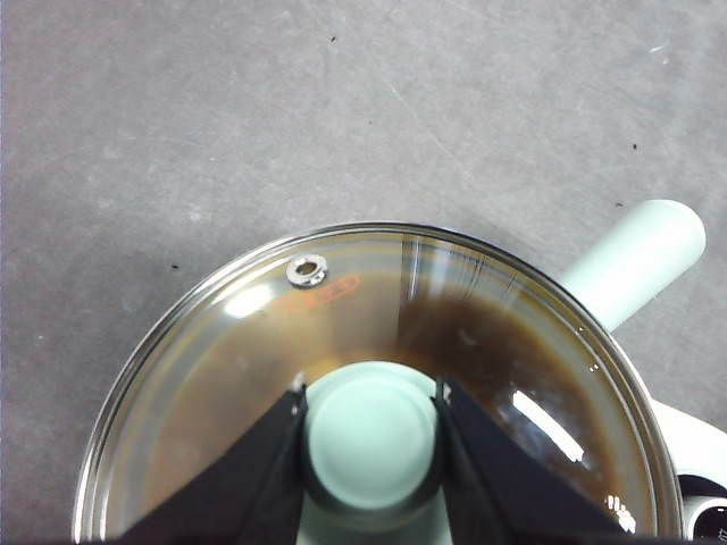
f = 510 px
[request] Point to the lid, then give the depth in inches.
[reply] <340, 318>, 6.5 inches
